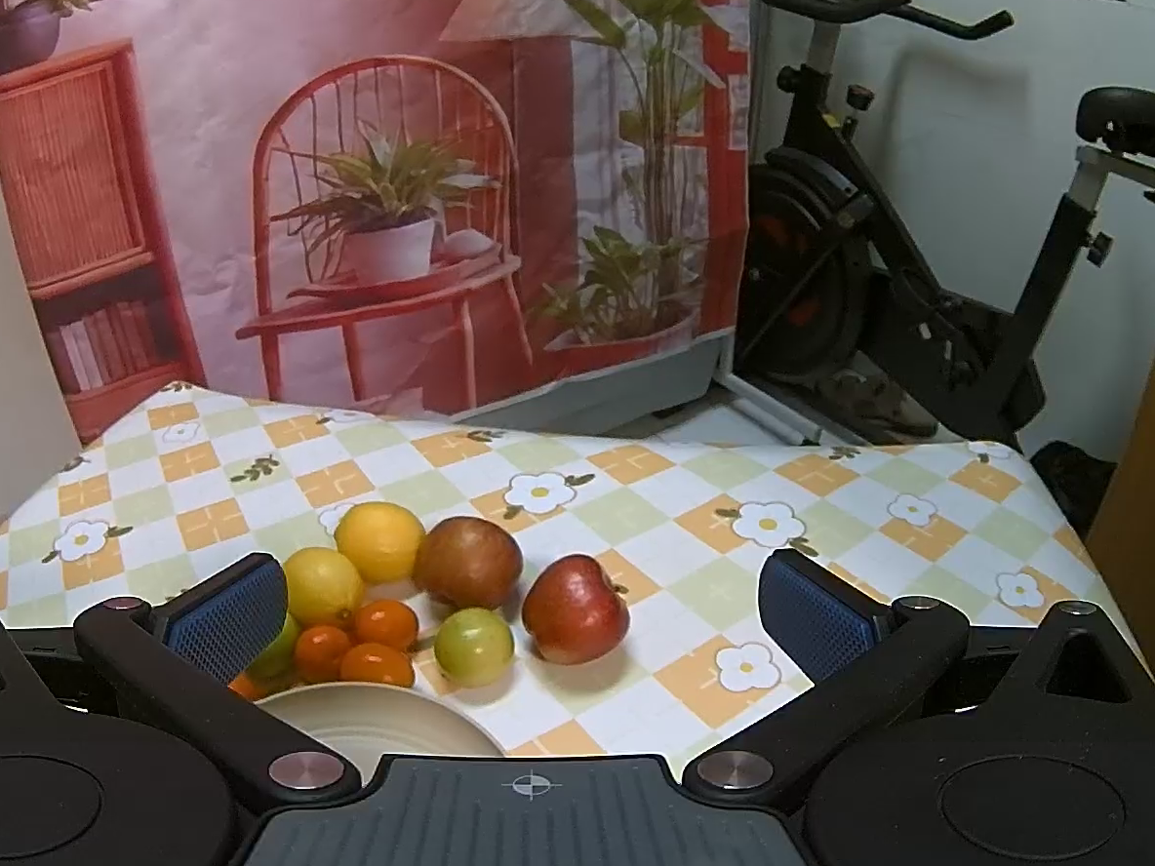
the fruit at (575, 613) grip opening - 5.5 centimetres
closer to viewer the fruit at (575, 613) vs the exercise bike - The fruit
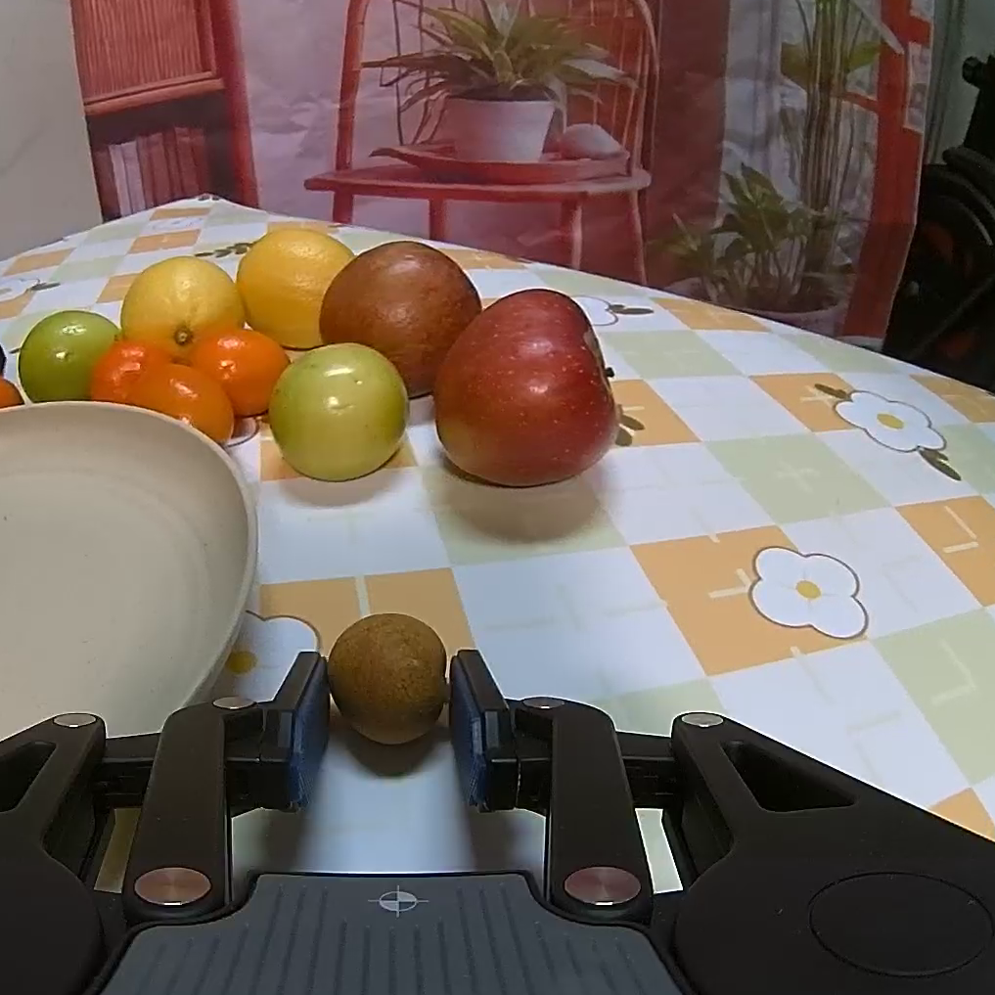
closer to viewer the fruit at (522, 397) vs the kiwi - The kiwi
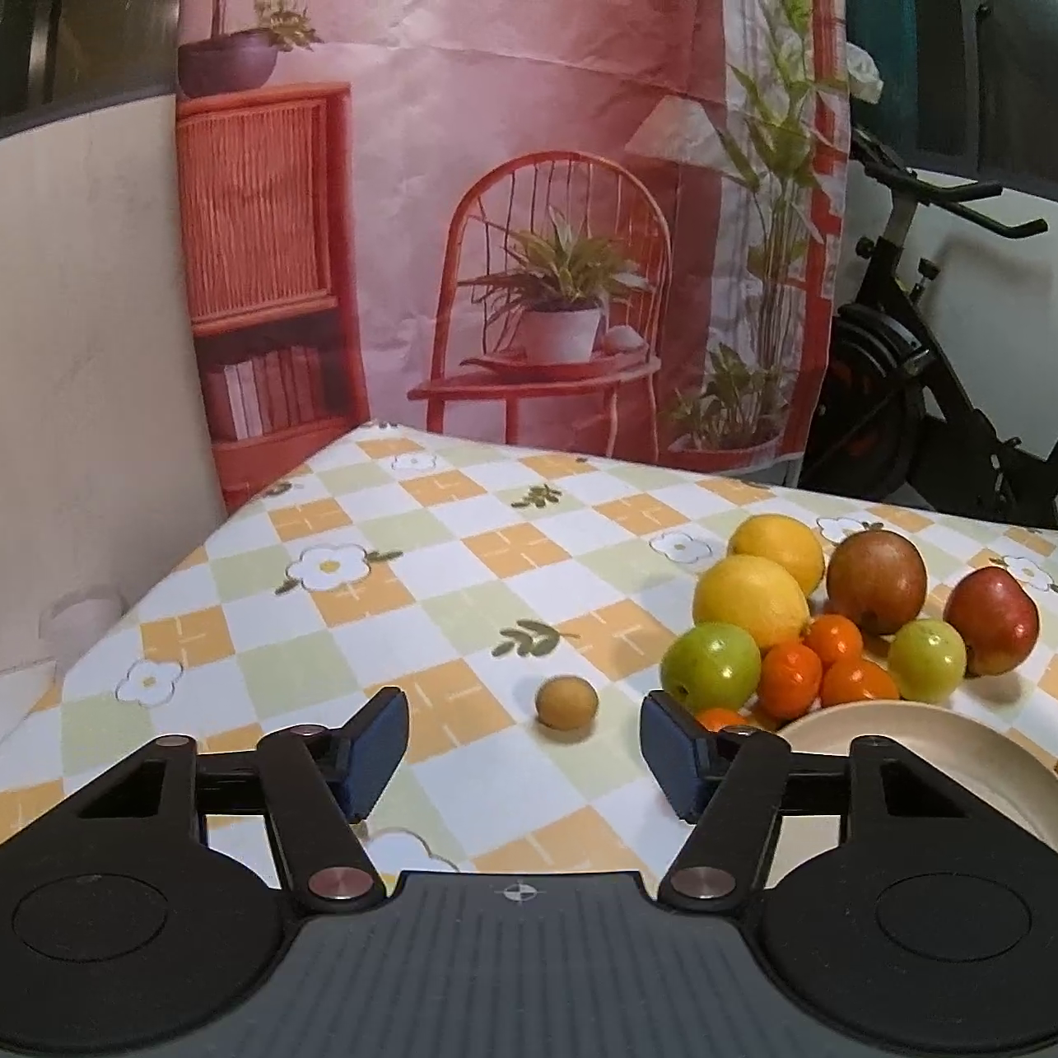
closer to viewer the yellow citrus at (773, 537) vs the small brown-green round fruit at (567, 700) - The small brown-green round fruit
